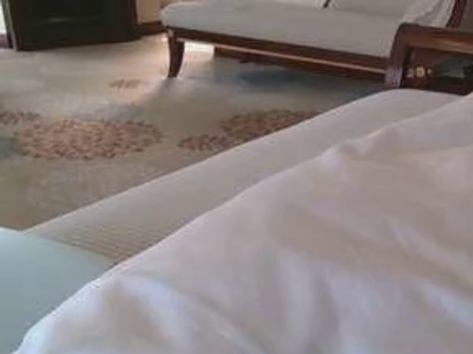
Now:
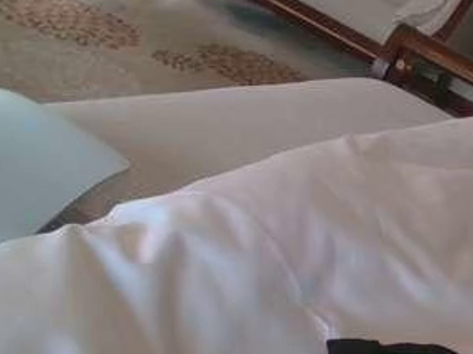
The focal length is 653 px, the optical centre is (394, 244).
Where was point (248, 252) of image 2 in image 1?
[183, 350]
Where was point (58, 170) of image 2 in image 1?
[30, 296]
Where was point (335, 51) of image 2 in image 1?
[354, 84]
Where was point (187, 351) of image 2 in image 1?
out of view
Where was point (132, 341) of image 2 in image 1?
out of view
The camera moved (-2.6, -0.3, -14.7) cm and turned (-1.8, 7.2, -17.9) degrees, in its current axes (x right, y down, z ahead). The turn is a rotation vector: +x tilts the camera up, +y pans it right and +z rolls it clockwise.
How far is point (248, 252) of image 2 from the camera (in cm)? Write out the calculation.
Match in image 1: (183, 350)
Lens distortion: small
Corrected for the turn = (183, 350) rotated by (1.8, -7.2, 17.9) degrees = (69, 248)
Shift in x = 69 - 248 = -179 px
Pixels from centre = 69 - 394 = -325 px
Depth = (focal length * move right - pixels from centre * move ahead) / shift = (653 * (-2.6) - (-325) * (-14.7)) / (-179) = (-1697.8 - 4777.5) / (-179) = -6475.3 / (-179) = 36.2 cm
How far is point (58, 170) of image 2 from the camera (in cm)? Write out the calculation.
Match in image 1: (30, 296)
Lens distortion: small
Corrected for the turn = (30, 296) rotated by (1.8, -7.2, 17.9) degrees = (-80, 142)
Shift in x = -80 - 58 = -138 px
Pixels from centre = -80 - 394 = -474 px
Depth = (focal length * move right - pixels from centre * move ahead) / shift = (653 * (-2.6) - (-474) * (-14.7)) / (-138) = (-1697.8 - 6967.8) / (-138) = -8665.6 / (-138) = 62.8 cm
